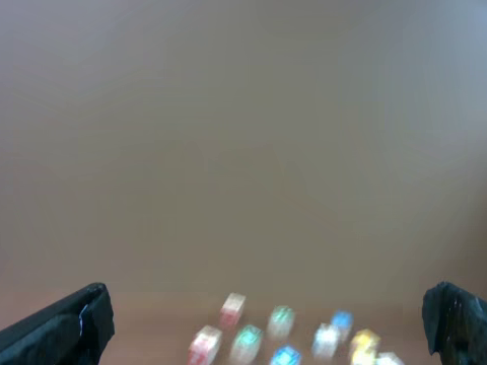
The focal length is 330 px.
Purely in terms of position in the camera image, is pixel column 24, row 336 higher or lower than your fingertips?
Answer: lower
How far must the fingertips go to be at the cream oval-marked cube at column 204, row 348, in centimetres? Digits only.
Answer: 44
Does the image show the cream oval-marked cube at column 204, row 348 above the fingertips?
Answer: no
